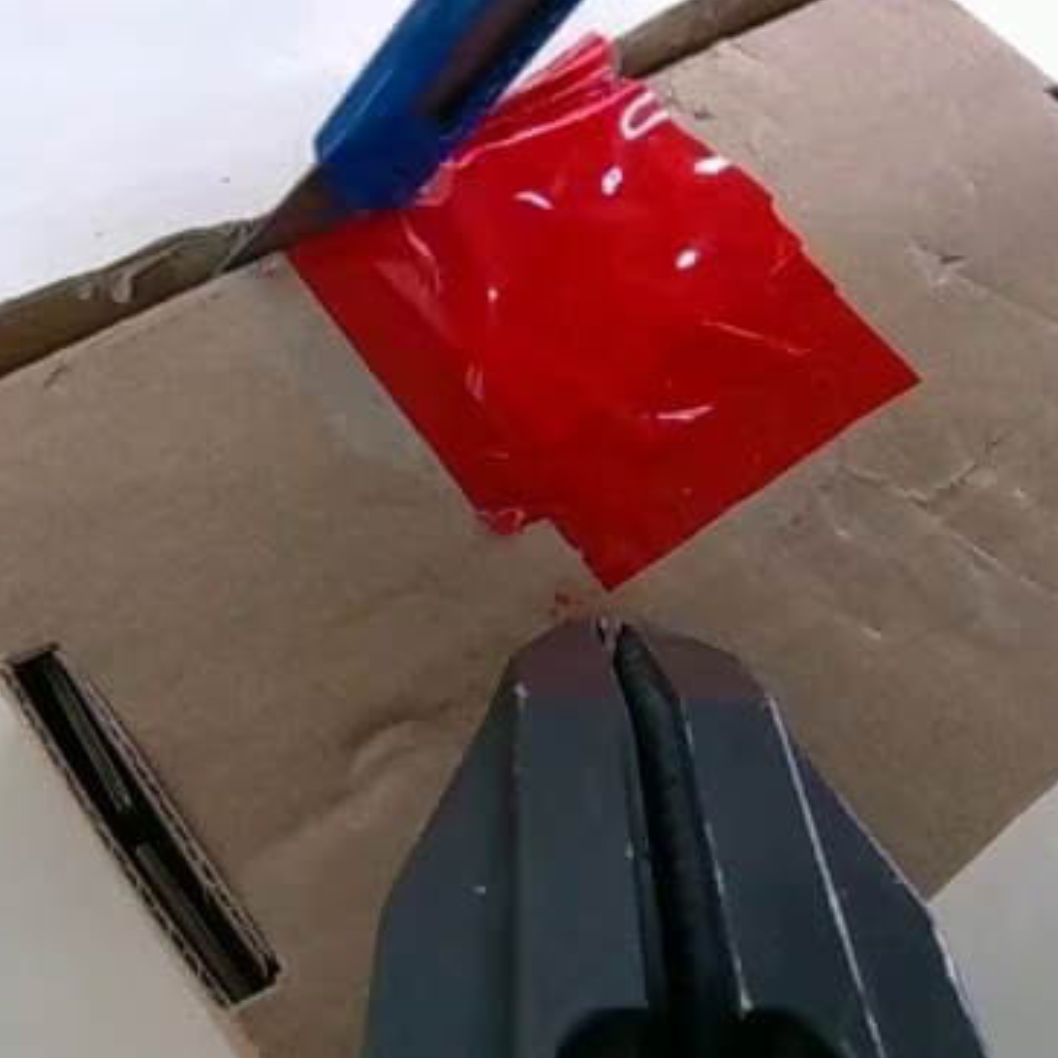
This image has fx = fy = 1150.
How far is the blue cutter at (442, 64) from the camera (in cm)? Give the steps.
Physical size ≈ 1.2 cm
Opposite edges: (396, 25), (489, 104)
Size in the image = √((489 - 396)² + (104 - 25)²) = 122 px
Depth = focal length · physical size / size in the image = 1150 · 1.2 / 122 = 11.3 cm
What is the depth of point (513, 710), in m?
0.088
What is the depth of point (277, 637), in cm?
10.0
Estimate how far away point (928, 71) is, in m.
0.144
